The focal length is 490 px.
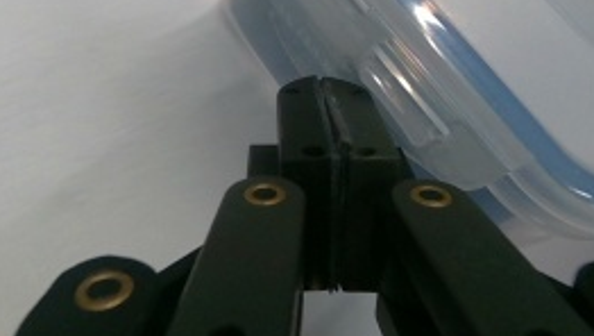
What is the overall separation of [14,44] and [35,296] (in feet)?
0.240

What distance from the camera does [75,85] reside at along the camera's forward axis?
0.138 metres

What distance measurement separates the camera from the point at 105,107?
0.137 meters

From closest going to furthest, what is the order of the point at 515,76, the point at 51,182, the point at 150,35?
the point at 51,182
the point at 150,35
the point at 515,76

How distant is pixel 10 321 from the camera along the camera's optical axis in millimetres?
113

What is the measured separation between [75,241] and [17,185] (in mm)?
22

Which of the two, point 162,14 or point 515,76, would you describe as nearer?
point 162,14

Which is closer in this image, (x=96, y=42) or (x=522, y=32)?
(x=96, y=42)

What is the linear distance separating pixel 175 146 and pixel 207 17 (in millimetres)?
47

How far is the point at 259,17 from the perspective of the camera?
14.5 centimetres

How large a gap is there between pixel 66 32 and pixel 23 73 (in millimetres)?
18

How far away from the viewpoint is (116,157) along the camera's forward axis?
0.434 feet

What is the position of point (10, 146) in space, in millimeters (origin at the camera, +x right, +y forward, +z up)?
(-76, 128, 6)

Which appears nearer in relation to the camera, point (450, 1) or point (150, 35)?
point (150, 35)

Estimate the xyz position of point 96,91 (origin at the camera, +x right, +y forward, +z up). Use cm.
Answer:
(-5.8, 13.8, 2.2)

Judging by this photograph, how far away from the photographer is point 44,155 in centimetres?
12.9

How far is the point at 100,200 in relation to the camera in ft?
0.417

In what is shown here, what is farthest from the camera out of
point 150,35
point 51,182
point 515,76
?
point 515,76

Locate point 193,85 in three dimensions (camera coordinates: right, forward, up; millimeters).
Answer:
(-31, 146, 25)

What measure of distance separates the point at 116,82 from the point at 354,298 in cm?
9.0

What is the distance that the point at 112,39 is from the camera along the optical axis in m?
0.146

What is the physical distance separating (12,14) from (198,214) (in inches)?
3.31

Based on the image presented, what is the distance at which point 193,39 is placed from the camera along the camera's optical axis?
0.152 meters
